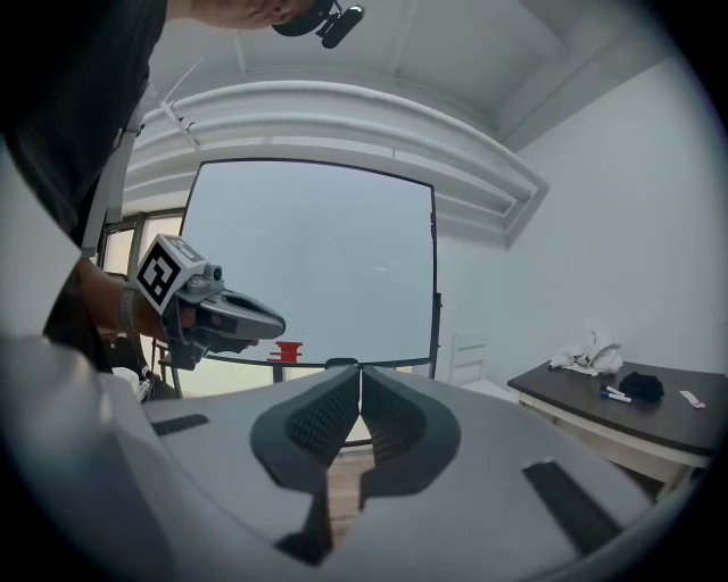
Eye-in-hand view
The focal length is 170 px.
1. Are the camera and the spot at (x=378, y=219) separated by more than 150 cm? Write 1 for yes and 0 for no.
0
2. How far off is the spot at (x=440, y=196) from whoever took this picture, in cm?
124.8 cm from the camera.
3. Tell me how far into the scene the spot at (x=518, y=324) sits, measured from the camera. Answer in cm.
I'd estimate 121.8 cm.
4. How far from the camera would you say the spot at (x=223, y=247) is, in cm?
Approximately 58.5 cm.
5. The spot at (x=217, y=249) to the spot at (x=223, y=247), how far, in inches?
The distance is about 1.1 in.
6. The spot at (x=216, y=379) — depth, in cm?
About 72.3 cm from the camera.
